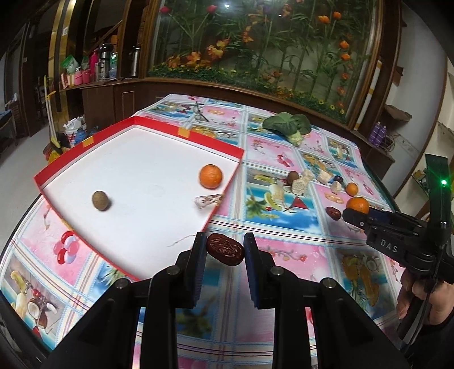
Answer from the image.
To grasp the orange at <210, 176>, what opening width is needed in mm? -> 31 mm
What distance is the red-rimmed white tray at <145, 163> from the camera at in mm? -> 251 mm
